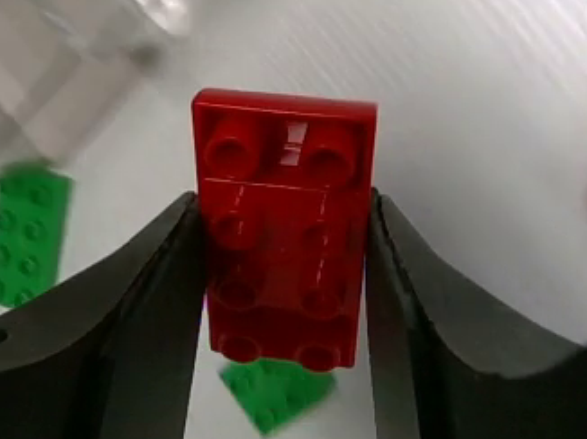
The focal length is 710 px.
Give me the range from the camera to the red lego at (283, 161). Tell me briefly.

Somewhere near 13.1 centimetres.

